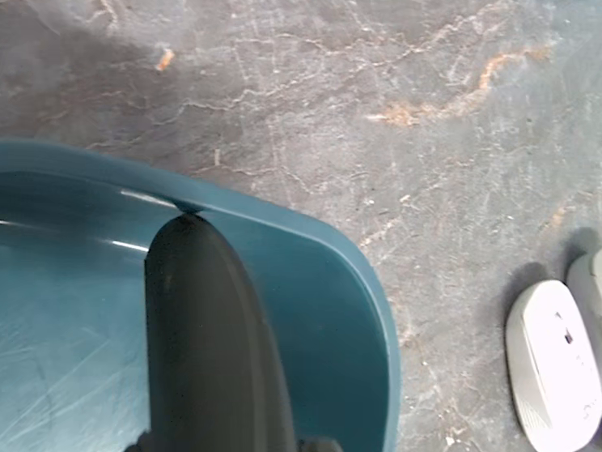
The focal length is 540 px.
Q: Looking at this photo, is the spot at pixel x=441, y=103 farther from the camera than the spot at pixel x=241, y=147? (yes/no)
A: Yes
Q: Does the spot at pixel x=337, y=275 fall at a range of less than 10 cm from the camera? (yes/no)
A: No
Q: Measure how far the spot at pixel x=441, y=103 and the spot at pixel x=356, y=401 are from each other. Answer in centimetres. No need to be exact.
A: 18 cm
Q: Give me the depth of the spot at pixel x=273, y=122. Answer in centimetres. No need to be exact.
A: 22 cm
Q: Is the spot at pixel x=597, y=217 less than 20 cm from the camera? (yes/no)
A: No
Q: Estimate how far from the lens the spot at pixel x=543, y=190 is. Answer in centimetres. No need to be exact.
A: 37 cm
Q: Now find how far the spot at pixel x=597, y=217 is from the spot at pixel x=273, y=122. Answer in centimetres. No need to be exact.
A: 29 cm
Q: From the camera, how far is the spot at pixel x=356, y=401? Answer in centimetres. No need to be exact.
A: 17 cm
